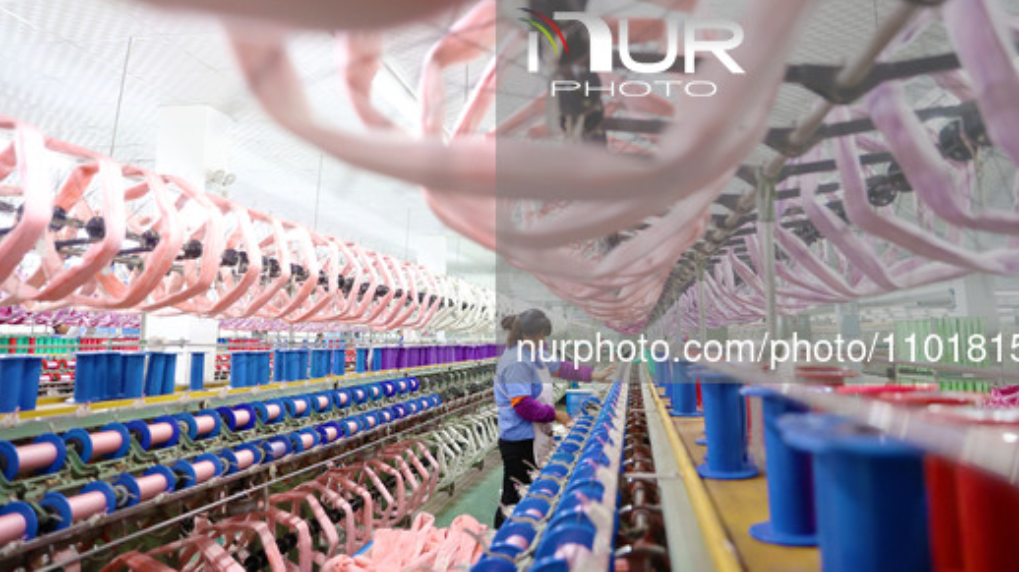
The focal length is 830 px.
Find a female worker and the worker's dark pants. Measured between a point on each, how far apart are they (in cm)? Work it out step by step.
Female worker: at (528, 401), depth: about 474.5 cm
Worker's dark pants: at (514, 472), depth: about 497.5 cm
Offset in the image plane: about 48.8 cm
Depth offset = 497.5 - 474.5 = 23.0 cm
Distance = sqrt(offset in the image plane^2 + depth offset^2) = sqrt(48.8^2 + 23.0^2) = 53.9 cm
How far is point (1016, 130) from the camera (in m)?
1.793
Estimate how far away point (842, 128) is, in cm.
222.6
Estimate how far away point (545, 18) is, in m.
1.825
